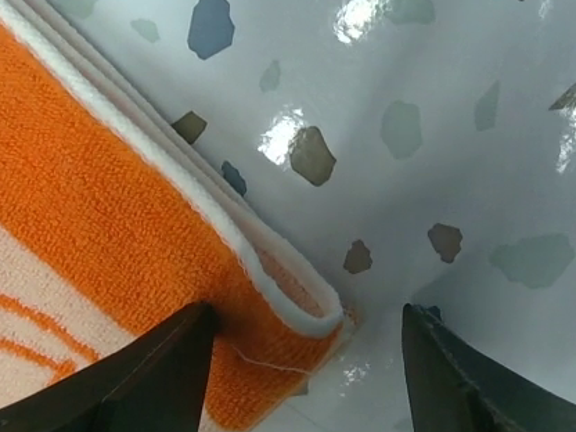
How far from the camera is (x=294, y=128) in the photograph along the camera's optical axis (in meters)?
0.142

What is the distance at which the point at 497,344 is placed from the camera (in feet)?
0.470

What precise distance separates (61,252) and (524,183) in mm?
124

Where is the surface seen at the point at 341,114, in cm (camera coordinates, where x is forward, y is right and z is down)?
(13.7, 1.4, -2.6)

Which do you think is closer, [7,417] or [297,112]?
[7,417]

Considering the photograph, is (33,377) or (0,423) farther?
(33,377)

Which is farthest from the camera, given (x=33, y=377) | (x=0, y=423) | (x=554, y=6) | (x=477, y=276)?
(x=33, y=377)

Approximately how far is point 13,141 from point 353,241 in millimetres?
93

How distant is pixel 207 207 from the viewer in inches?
5.36

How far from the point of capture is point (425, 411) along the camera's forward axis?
4.31 inches

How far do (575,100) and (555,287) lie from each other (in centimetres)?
4.8

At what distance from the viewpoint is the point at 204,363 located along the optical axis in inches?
5.41

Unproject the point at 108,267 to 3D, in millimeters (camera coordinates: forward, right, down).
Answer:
(152, -49, 14)

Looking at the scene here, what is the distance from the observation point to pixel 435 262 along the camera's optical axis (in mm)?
142

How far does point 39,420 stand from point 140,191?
7.6cm

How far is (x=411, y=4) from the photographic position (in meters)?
0.123

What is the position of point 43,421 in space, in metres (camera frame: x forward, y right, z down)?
(0.074, -0.033, 0.028)

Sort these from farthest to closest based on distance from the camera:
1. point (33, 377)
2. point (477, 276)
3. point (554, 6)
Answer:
point (33, 377) > point (477, 276) > point (554, 6)

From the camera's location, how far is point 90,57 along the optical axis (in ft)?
0.494

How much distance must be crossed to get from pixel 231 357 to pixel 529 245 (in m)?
0.085

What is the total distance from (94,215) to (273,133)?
0.052m

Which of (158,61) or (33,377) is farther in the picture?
(33,377)

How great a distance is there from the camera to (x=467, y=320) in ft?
0.472
